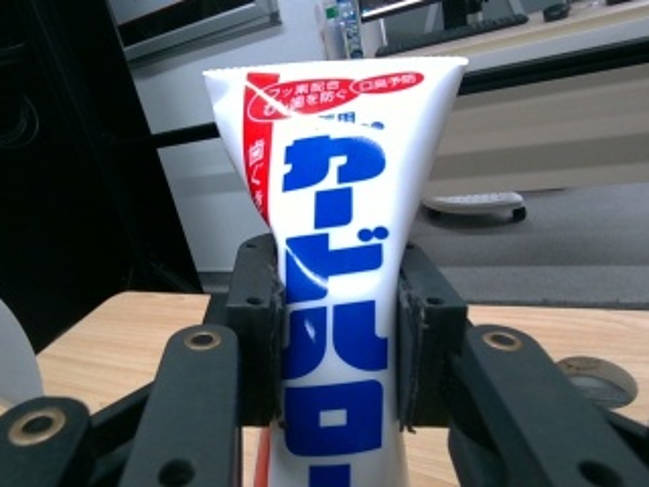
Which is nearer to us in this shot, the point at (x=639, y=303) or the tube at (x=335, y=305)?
The tube at (x=335, y=305) sits closer.
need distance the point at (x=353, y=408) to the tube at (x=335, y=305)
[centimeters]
1.9cm
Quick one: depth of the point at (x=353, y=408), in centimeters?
About 8.2cm from the camera.
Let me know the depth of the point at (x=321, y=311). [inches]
Its depth is about 3.3in.
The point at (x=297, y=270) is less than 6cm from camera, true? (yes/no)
No
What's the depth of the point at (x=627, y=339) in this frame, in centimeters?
34.2cm, roughly.
